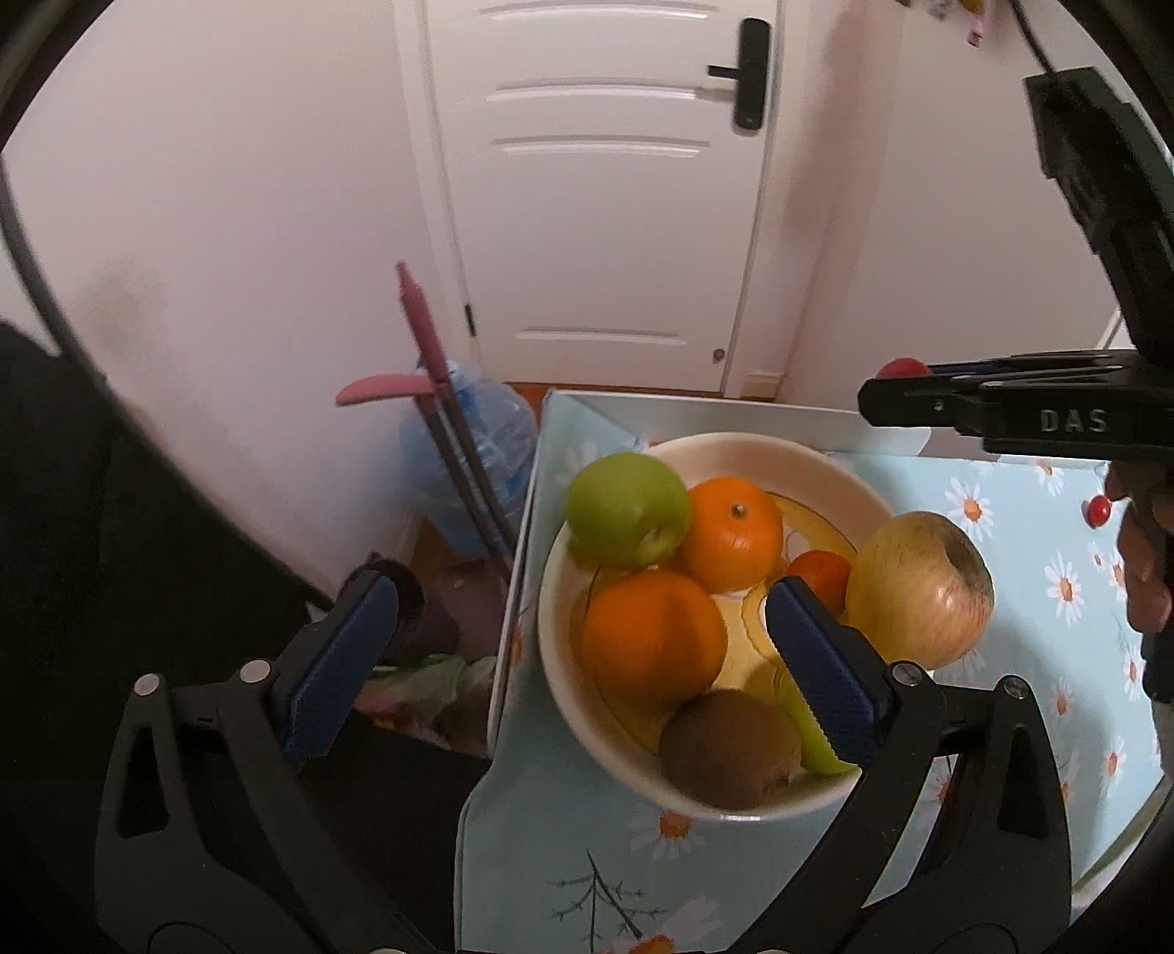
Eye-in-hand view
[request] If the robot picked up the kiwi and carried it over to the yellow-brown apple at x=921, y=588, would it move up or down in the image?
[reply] up
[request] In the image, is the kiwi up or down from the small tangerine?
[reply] down
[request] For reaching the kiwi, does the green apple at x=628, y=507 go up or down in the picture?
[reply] down
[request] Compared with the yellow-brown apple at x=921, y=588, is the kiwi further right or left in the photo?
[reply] left
